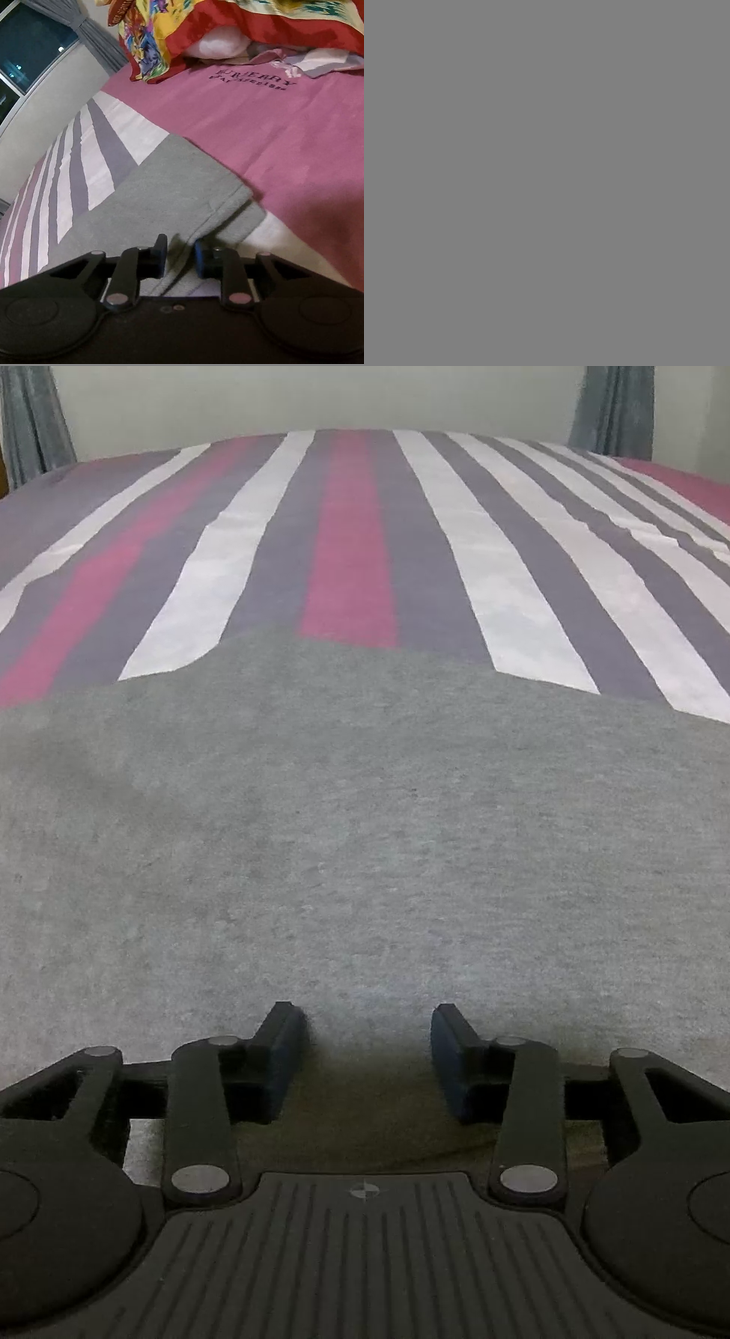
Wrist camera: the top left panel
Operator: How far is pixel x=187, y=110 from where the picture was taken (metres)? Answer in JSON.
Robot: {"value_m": 0.311}
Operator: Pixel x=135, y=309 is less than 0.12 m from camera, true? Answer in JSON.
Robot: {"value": true}
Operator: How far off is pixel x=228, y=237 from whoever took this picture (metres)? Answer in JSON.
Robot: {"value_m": 0.146}
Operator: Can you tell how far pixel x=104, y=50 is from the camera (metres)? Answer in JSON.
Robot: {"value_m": 1.488}
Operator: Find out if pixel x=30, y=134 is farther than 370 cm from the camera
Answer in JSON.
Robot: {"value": false}
